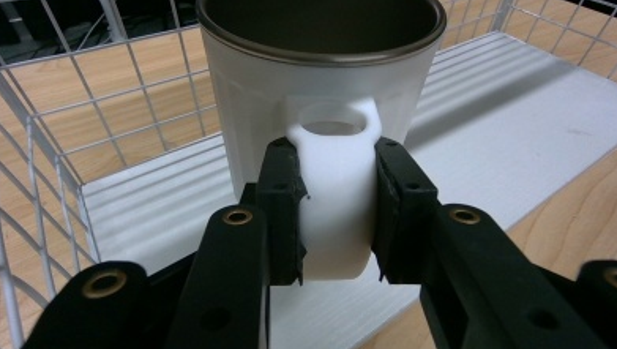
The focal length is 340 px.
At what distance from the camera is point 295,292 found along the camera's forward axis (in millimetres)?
155

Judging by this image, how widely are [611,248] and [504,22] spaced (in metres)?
0.26

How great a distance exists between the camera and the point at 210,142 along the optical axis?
219mm

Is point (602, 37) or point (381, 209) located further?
point (602, 37)

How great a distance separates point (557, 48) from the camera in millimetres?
355

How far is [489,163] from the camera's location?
0.21 metres

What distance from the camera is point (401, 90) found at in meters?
0.10

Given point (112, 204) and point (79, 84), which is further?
point (79, 84)

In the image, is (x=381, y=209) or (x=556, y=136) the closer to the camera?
(x=381, y=209)

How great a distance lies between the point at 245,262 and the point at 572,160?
242 mm

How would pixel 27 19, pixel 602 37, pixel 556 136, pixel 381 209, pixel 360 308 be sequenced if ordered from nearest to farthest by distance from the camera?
pixel 381 209 < pixel 360 308 < pixel 556 136 < pixel 602 37 < pixel 27 19

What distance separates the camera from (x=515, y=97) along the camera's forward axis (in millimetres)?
266

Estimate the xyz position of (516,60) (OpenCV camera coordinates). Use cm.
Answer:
(18.9, -10.3, 30.8)

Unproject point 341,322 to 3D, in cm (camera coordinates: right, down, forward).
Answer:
(1.4, 6.4, 14.7)

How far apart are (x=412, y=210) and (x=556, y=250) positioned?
166mm

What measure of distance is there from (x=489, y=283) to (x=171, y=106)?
260 millimetres

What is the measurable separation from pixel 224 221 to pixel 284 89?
39mm

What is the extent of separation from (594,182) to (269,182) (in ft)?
0.82

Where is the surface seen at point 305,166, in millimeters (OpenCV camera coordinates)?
(-1, -2, 82)

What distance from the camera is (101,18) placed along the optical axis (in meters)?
1.49

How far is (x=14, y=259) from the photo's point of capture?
0.18m

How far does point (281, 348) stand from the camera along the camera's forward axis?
140 mm

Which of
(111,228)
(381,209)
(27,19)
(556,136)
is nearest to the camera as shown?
(381,209)
